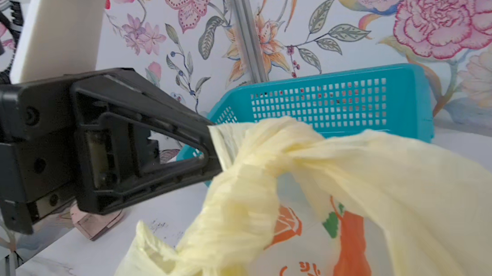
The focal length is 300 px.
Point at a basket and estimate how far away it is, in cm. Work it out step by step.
Location: (347, 103)
Edge pixels: (226, 93), (430, 103)
Apparent size = sqrt((430 - 226)**2 + (103 - 93)**2) = 204 px
Real size ~ 36.8 cm
Distance = focal length * real size / apparent size = 300 * 36.8 / 204 = 54.1 cm
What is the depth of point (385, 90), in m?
0.52
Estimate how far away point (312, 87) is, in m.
0.58
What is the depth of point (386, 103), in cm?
52.2
